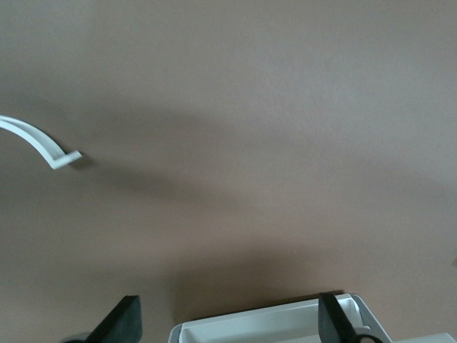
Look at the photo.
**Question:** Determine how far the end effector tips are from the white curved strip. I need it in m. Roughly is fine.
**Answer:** about 0.29 meters

